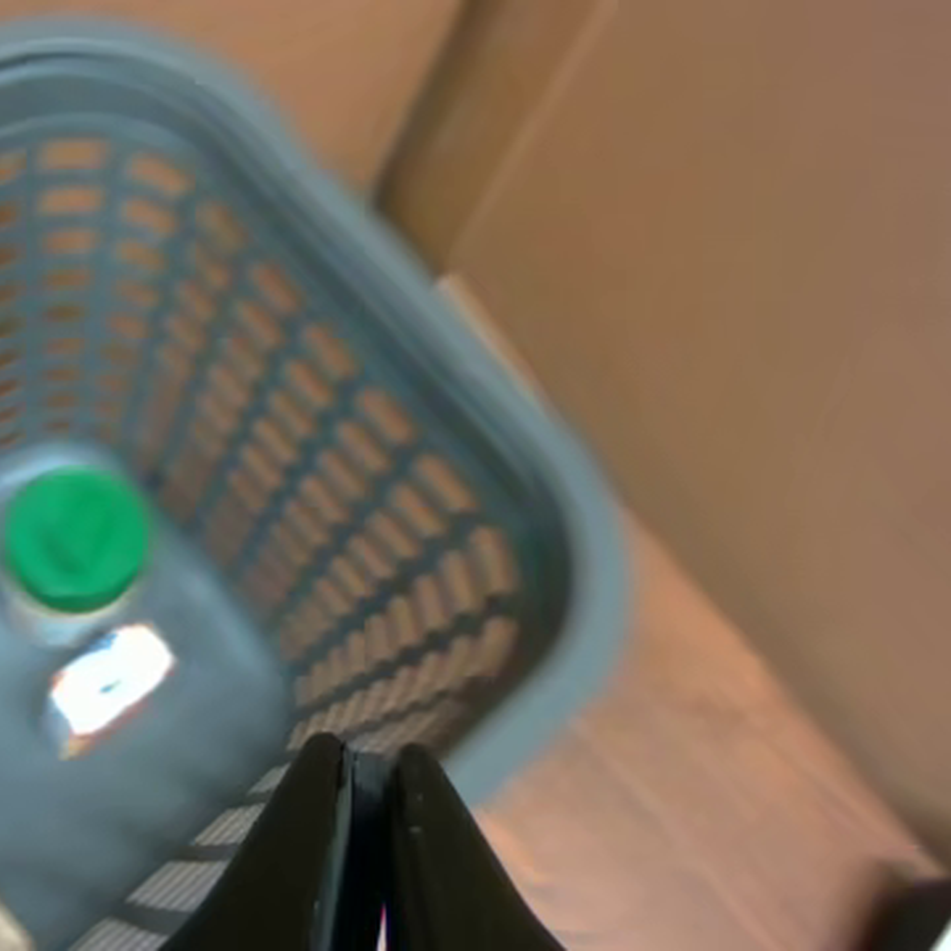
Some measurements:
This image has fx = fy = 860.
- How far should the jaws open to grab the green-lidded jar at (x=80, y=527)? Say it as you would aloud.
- six centimetres
